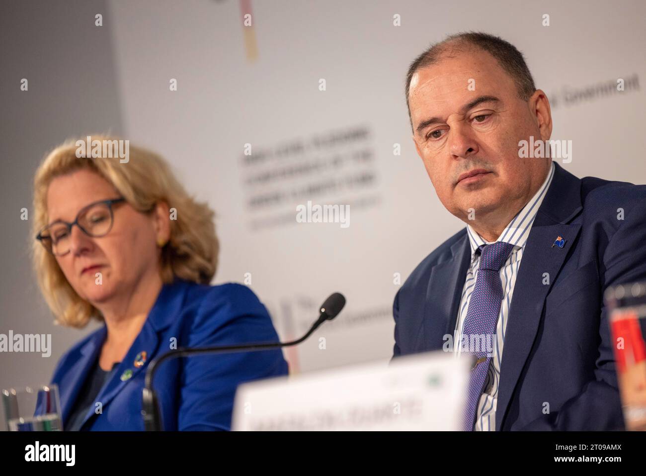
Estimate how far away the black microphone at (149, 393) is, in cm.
324.0
